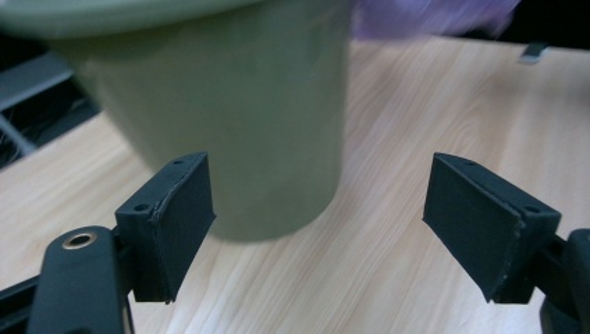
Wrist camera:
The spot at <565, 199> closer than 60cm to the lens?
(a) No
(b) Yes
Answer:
b
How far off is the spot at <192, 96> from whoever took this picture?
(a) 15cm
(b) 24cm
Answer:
a
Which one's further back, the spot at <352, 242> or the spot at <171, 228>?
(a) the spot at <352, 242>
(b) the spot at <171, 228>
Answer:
a
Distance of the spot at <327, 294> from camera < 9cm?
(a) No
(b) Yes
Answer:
a
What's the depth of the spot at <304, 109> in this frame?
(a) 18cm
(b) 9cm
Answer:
a
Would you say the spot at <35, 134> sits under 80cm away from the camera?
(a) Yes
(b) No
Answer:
b
